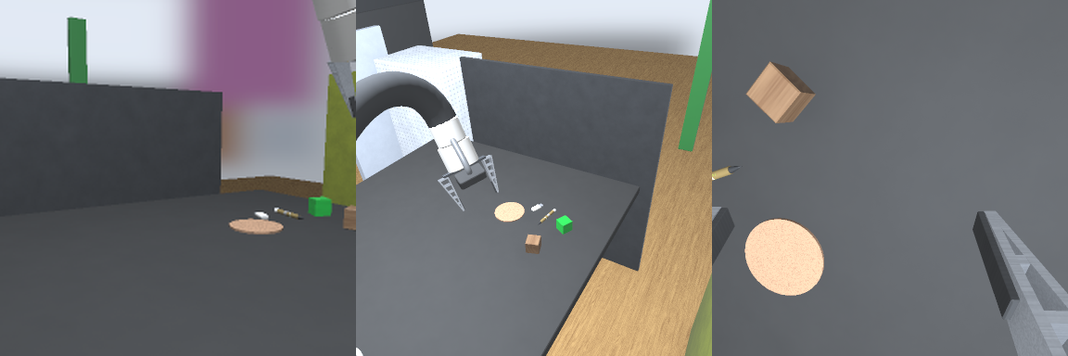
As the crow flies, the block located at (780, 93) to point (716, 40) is 11.0 cm.
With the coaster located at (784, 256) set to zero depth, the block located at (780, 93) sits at -7.8 cm.
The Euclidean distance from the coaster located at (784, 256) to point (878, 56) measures 24.5 cm.
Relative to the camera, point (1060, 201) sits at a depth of 28.7 cm.
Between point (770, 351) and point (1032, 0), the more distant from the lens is point (770, 351).
